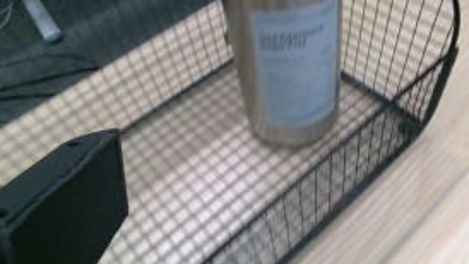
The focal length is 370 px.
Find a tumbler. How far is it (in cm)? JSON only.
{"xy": [286, 28], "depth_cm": 23.6}
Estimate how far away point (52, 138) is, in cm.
38.0
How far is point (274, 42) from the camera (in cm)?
24.6
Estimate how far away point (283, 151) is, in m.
0.341
